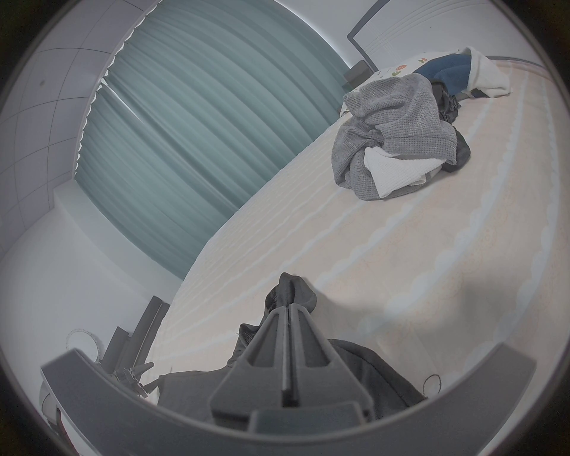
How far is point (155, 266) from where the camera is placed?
1.86m

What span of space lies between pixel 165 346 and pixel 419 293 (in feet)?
2.58

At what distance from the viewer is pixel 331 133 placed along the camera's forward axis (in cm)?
72.9

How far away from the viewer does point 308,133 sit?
120.5 cm

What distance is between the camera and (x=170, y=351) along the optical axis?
357 millimetres

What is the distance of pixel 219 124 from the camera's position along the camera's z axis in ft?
3.59

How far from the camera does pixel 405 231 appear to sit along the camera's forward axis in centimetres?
14.3

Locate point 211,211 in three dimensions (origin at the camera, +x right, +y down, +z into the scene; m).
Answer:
(-0.772, -0.169, 1.543)

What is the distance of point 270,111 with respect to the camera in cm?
108.0

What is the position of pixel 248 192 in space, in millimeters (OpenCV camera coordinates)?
(-344, -338, 1454)

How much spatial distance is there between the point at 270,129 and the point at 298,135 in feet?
0.78

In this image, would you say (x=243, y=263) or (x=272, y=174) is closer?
(x=243, y=263)

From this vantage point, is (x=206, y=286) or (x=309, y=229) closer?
(x=309, y=229)

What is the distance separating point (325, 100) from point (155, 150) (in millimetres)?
1662

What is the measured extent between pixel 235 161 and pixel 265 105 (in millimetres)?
541

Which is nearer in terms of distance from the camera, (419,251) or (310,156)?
(419,251)

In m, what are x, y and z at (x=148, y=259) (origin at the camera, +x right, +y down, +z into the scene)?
(-2.039, 0.469, 1.821)

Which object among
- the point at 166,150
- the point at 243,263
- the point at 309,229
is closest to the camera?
the point at 309,229

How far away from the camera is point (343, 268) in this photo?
6.88 inches

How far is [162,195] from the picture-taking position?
4.581 ft

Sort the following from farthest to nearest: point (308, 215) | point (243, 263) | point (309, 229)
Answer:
point (243, 263)
point (308, 215)
point (309, 229)

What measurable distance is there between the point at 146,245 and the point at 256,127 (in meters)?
2.11

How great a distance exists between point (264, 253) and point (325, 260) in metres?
0.18
